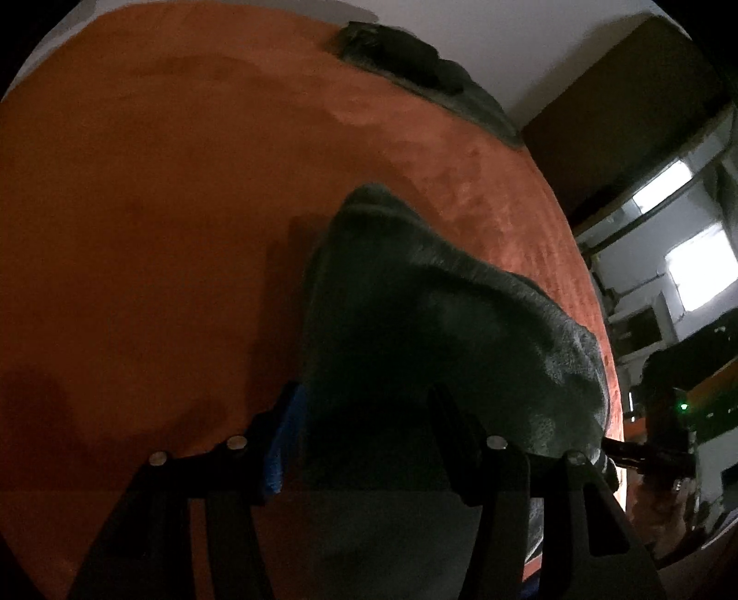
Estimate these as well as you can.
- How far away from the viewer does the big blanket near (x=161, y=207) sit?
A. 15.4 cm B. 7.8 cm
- A
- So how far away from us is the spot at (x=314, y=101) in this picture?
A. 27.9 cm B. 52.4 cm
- A
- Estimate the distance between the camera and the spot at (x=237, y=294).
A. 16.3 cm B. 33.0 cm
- A
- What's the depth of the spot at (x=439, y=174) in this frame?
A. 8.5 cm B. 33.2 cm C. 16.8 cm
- B
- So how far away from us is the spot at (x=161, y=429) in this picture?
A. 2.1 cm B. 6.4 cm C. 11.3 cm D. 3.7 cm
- C
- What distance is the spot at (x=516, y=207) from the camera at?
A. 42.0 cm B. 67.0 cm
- A
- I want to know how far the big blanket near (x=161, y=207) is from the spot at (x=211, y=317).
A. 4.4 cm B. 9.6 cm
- B
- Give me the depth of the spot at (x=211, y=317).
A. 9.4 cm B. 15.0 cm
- B
